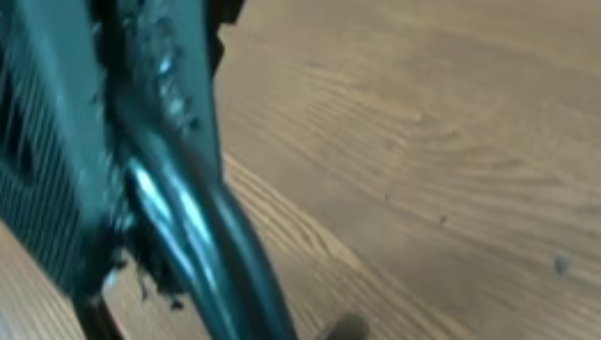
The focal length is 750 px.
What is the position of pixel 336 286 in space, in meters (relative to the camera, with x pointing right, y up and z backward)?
(0.024, -0.080, -0.509)

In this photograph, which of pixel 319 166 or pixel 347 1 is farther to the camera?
pixel 347 1

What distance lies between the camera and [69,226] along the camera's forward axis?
8.3cm

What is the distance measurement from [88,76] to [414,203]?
45.9cm

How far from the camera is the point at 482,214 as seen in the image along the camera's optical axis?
1.631ft

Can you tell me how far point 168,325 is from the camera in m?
0.552

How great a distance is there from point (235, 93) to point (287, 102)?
74 mm

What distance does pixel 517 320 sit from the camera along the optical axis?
43.1 cm

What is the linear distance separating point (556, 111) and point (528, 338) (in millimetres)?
185

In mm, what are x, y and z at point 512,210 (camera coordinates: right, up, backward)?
(139, -27, -487)

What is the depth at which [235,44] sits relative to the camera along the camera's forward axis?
2.630 feet

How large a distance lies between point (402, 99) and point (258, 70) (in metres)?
0.185

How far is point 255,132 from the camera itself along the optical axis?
674mm

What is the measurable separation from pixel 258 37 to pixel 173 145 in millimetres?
718

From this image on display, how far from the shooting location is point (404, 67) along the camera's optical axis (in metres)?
0.645

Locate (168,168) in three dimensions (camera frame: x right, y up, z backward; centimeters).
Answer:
(-1.5, 0.0, -8.4)

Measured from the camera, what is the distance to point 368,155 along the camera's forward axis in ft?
1.928

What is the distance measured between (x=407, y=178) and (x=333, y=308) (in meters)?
0.117

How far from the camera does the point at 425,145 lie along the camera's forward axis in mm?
565
